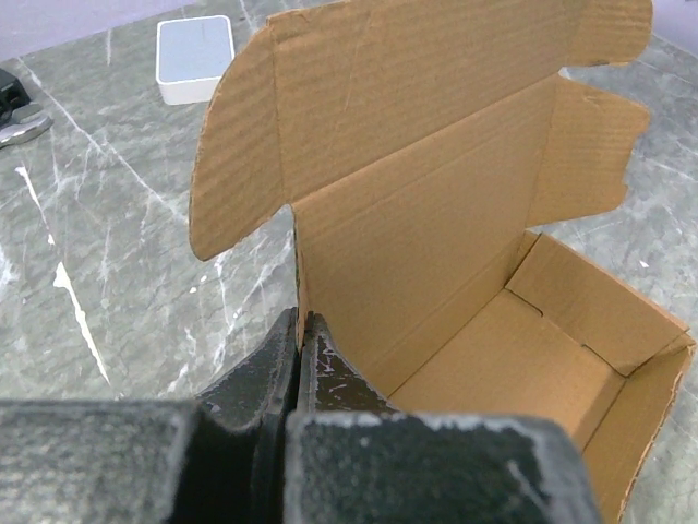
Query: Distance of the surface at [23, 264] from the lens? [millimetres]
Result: about 313 mm
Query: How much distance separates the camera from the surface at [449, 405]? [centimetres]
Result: about 26.3 cm
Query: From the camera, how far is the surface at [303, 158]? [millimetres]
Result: about 124 mm
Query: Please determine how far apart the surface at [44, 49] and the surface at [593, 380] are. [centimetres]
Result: about 55.9 cm
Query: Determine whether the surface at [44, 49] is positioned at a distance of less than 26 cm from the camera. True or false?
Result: false
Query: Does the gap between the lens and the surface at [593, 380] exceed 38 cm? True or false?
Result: false
